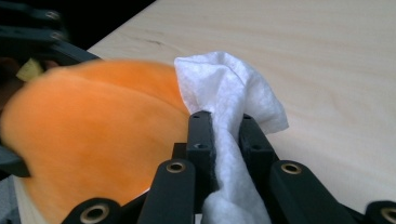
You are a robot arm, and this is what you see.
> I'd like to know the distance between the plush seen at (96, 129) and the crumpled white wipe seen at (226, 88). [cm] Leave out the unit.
6.7
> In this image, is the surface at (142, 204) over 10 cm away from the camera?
no
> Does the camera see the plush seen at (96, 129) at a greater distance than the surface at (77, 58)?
no
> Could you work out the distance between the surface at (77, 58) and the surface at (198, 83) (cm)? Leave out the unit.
8.6
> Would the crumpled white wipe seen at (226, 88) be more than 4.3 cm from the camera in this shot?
yes
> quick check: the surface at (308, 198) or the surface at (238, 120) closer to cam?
surface at (308, 198)
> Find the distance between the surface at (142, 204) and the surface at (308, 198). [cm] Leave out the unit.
4.4
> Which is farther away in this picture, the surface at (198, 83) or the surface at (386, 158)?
surface at (386, 158)
